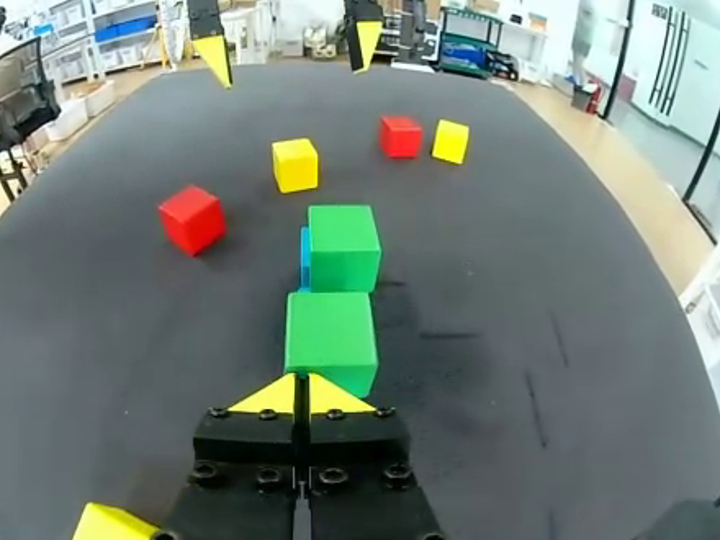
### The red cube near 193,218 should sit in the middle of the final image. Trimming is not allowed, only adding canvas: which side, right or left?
Left

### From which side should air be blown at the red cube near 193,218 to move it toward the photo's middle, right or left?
Left

